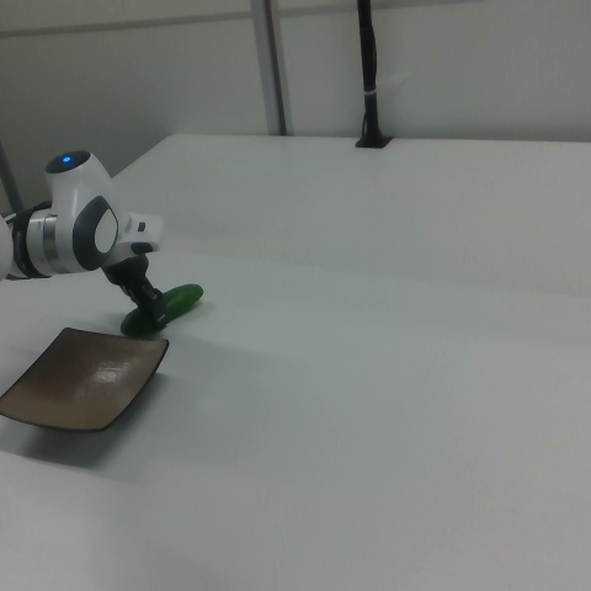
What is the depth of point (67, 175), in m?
1.05
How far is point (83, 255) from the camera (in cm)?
103.2
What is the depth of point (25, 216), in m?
1.07
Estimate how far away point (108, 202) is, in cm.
110.3
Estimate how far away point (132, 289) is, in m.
1.24
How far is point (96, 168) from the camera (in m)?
1.08
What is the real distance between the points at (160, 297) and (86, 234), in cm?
22.3
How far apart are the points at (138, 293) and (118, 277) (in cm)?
5.5
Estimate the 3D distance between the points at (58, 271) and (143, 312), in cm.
29.3
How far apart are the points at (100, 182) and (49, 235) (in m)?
0.12
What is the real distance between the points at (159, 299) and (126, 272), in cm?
7.2
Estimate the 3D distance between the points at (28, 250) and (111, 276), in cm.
18.5
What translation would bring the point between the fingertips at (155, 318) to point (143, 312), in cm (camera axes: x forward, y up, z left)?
0.8, 1.1, 2.3
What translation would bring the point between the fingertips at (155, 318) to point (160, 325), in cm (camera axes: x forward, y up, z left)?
-3.3, -1.2, -1.1
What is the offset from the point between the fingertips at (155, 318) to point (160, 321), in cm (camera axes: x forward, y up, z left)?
-4.1, -0.5, -1.2
